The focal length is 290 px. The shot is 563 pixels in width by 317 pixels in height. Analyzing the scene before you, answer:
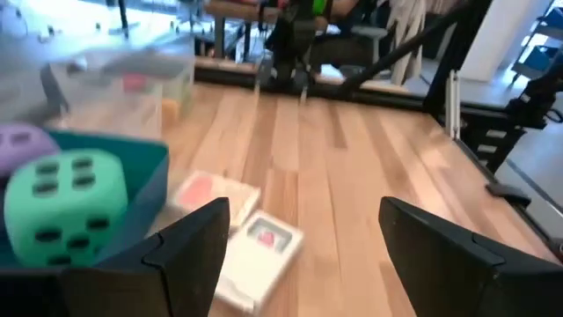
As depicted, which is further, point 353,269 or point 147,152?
point 147,152

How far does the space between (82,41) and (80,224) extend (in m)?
4.112

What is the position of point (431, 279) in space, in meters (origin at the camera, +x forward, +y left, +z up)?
(0.076, -0.040, -0.032)

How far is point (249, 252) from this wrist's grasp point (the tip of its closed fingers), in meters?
0.183

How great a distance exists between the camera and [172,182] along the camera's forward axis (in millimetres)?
370

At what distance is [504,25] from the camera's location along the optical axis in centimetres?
331.0

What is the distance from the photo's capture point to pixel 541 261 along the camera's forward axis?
6.1 cm

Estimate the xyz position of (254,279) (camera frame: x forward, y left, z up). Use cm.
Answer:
(25.2, 2.5, -10.5)

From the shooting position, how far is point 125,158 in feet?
1.081

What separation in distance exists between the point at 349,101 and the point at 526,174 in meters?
2.344

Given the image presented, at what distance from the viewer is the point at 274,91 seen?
656mm

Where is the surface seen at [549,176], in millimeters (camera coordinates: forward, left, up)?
(2219, -2096, -122)

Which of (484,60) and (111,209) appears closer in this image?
(111,209)

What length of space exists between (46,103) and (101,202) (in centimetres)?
34.1

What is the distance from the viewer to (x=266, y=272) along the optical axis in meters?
0.259

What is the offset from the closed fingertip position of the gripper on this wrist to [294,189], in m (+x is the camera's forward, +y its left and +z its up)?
(0.281, -0.005, -0.020)

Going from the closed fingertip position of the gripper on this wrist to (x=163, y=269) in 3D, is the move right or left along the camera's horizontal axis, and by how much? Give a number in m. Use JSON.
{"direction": "left", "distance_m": 0.035}

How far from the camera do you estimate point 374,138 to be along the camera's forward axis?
540 millimetres

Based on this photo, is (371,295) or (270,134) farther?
(270,134)

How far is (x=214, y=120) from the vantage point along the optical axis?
522 millimetres

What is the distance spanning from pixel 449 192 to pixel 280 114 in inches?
12.96

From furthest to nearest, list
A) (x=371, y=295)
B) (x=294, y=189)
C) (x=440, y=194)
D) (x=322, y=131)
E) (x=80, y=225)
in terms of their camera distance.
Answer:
(x=322, y=131) > (x=440, y=194) > (x=294, y=189) > (x=371, y=295) > (x=80, y=225)

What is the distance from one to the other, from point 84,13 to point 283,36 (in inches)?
192.18

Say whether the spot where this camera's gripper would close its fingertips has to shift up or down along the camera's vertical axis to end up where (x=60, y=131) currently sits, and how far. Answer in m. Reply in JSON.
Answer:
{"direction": "up", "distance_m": 0.052}

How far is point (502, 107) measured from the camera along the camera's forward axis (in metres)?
0.710

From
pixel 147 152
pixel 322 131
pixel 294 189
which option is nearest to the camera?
pixel 147 152

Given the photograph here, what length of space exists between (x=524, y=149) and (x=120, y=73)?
3.226m
